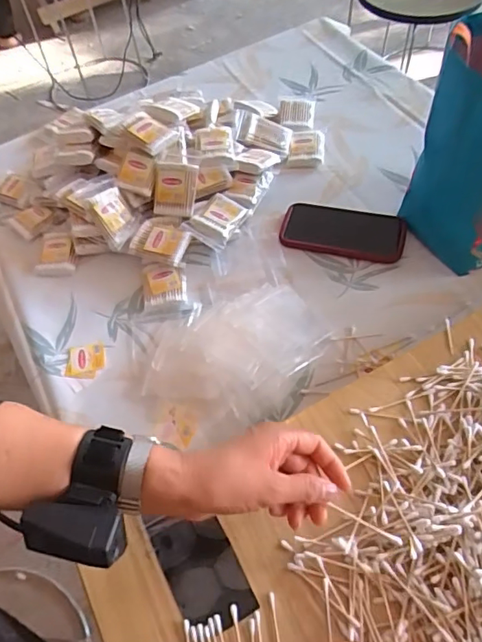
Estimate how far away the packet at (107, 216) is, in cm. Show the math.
Opposite edges: (97, 190), (127, 240)
True size across the line of sight ≈ 8.2 cm
Size in pixels = √((127 − 97)² + (240 − 190)²) = 58 px
Focal length ≈ 510 px
Depth = focal length × true size ÷ size in pixels = 510 × 8.2 ÷ 58 = 72.1 cm
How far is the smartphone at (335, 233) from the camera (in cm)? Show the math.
Opposite edges: (281, 223), (405, 242)
True size across the line of sight ≈ 17.9 cm
Size in pixels = √((405 − 281)² + (242 − 223)²) = 125 px
Depth = focal length × true size ÷ size in pixels = 510 × 17.9 ÷ 125 = 73.0 cm
